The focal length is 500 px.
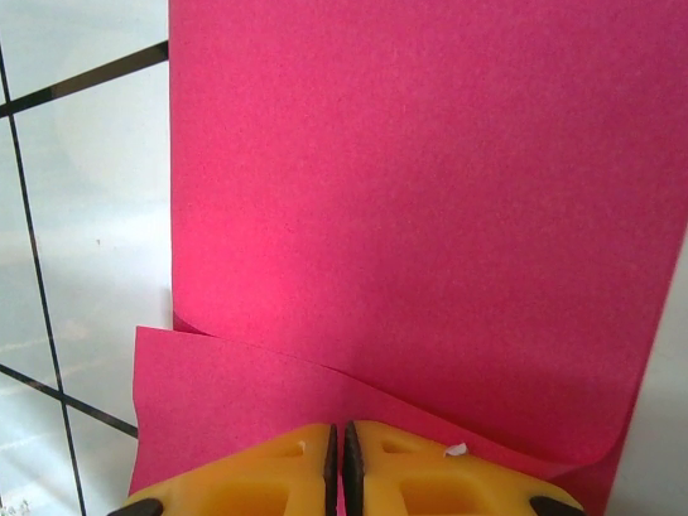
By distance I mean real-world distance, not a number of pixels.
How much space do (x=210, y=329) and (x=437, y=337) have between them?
5.4 cm

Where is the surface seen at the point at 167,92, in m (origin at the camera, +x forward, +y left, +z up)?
(0.109, 0.039, 0.036)

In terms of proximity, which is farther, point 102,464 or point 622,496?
point 102,464

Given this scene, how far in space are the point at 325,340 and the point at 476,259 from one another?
33 millimetres

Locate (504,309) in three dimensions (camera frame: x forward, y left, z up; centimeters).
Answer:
(7.0, -2.2, -0.7)

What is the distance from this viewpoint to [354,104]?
79mm

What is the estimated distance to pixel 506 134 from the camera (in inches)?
2.62

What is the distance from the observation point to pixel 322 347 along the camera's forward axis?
91 millimetres

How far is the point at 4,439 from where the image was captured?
225 millimetres

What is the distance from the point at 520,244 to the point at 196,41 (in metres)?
0.072

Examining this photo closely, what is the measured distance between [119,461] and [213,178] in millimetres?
109

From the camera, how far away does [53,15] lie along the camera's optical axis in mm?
131

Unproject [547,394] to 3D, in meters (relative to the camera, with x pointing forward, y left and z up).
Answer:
(0.068, -0.028, -0.019)

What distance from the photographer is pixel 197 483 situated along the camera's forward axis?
67mm

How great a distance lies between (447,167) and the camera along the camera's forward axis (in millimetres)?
72

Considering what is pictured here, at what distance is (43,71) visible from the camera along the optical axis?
14.0cm

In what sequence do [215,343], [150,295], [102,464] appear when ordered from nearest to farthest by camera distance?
[215,343]
[150,295]
[102,464]

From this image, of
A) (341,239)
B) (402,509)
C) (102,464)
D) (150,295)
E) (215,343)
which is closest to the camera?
(402,509)

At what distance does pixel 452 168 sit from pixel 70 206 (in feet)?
0.398

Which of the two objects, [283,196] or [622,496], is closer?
[622,496]

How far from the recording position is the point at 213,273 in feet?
0.343

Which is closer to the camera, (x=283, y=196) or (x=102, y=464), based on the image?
(x=283, y=196)

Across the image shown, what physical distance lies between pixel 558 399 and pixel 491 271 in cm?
1.9
